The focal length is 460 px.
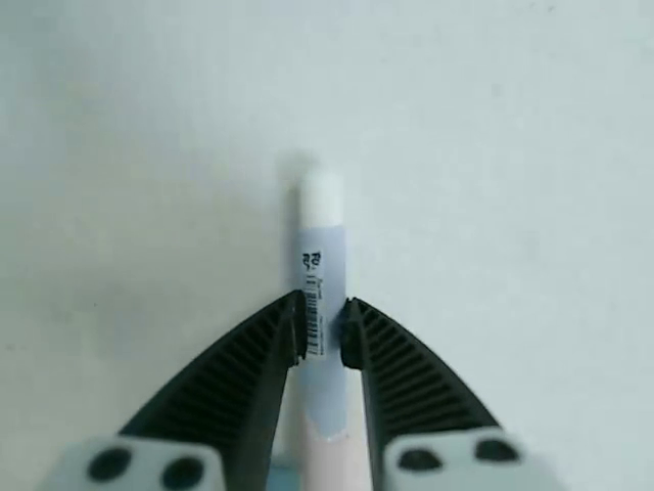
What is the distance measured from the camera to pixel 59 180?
5.10 inches

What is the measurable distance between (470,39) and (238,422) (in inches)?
4.42

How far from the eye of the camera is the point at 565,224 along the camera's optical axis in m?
0.139

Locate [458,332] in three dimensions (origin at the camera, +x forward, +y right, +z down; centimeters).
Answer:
(14.6, 3.7, 2.7)

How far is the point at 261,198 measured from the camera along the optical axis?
0.437 ft

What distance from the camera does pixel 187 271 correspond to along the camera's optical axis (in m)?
0.137

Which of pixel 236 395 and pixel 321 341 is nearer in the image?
pixel 236 395

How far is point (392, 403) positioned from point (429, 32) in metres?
0.097

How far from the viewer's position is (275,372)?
106 mm

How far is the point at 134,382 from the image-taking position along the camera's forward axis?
0.144m

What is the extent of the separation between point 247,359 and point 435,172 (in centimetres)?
7.5

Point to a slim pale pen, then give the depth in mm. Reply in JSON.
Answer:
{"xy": [319, 292], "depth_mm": 135}

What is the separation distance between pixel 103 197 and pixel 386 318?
0.086 metres

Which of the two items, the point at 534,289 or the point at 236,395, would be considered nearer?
the point at 236,395

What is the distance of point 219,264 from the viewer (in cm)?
13.6

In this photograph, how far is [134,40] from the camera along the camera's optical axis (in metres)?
0.122

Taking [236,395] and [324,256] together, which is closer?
[236,395]

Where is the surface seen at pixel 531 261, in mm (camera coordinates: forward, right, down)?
(141, 59, 5)
